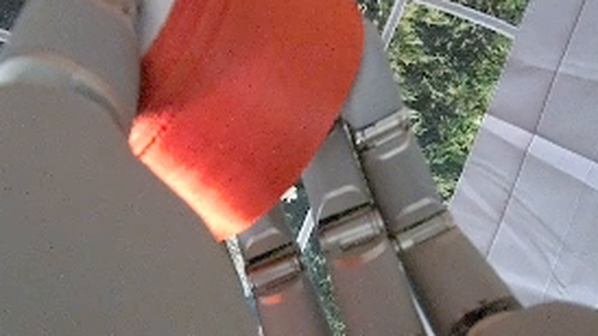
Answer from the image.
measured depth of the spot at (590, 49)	0.533 metres
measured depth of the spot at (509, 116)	0.513 metres
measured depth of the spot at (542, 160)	0.500 metres
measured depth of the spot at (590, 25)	0.540 metres
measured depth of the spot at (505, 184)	0.494 metres
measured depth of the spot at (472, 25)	0.540 metres
